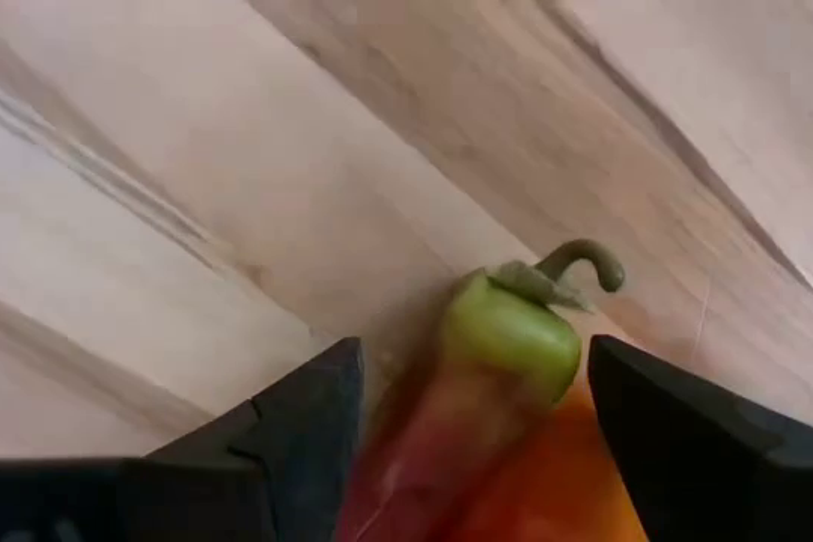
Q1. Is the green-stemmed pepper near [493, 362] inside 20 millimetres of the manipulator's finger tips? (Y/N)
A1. Y

